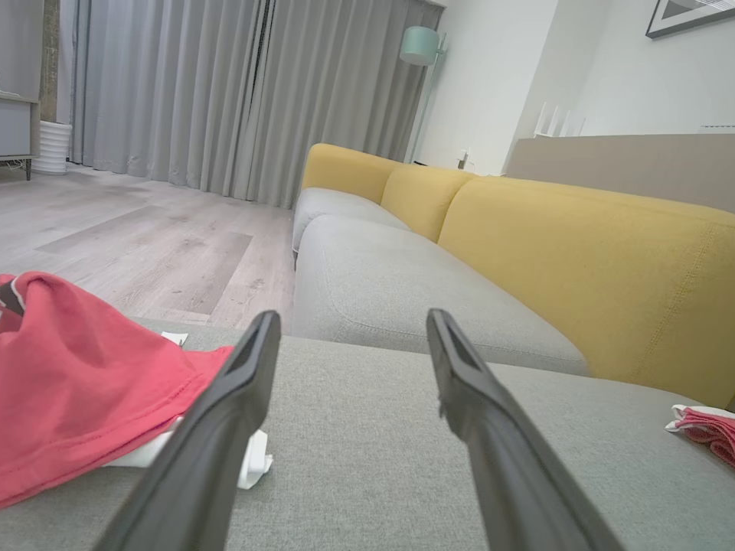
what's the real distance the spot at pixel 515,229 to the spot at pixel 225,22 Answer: 126.6 in.
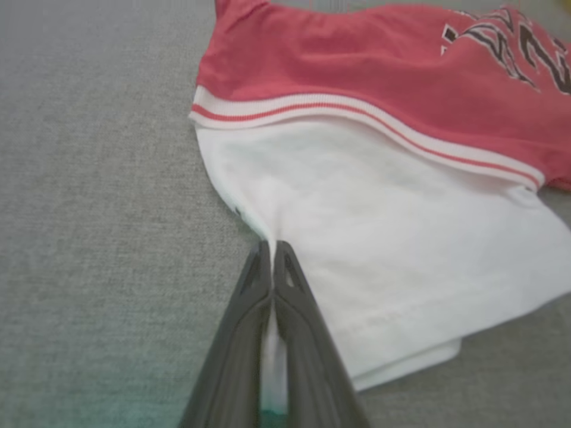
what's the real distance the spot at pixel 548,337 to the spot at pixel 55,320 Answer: 6.6 in.
